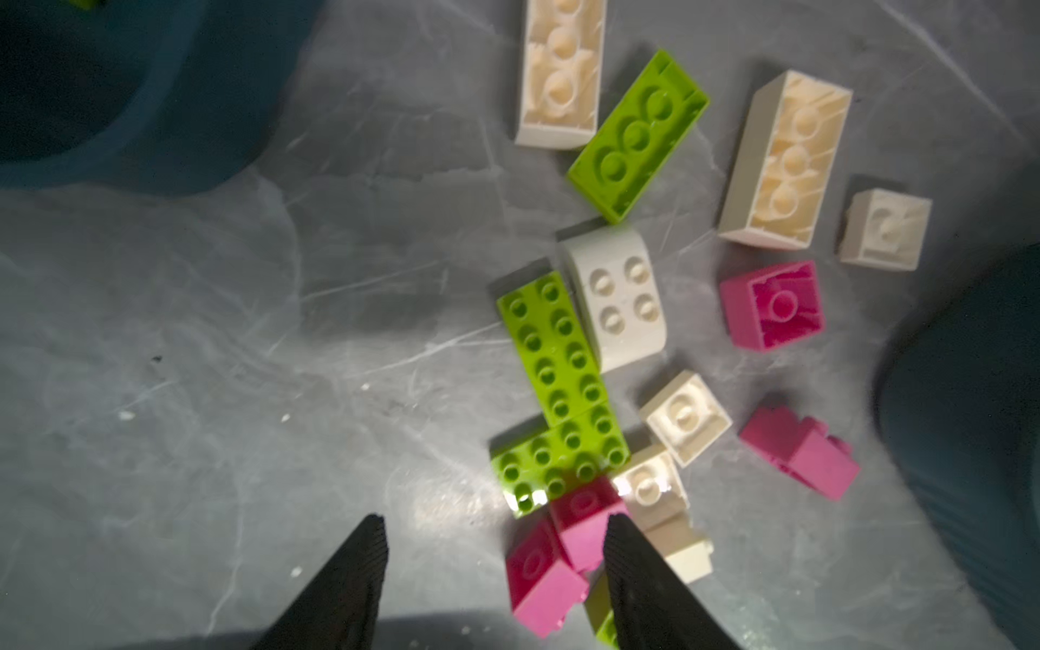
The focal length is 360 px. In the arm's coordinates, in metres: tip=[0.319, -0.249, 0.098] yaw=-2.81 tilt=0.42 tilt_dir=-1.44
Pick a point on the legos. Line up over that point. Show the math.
Legos: pixel (561, 361)
Spot straight below the gripper: (481, 427)
Gap right in the picture ≈ 0.036 m
Gap up in the picture ≈ 0.032 m
Picture right, in the arm's axes = (cos(yaw), sin(yaw)) = (cos(-2.81), sin(-2.81)) = (-0.946, -0.326)
Picture up, in the arm's axes = (-sin(yaw), cos(yaw)) = (0.326, -0.946)
Move = gap right × picture right + gap up × picture up = 0.036 × (-0.946, -0.326) + 0.032 × (0.326, -0.946) = (-0.024, -0.042) m
New position = tip + move = (0.319, -0.249) + (-0.024, -0.042) = (0.295, -0.291) m
Length of the move = √((-0.024)² + (-0.042)²) = 0.048 m
Already lined up (within 0.02 m)? 0.048 ≥ 0.02, so no
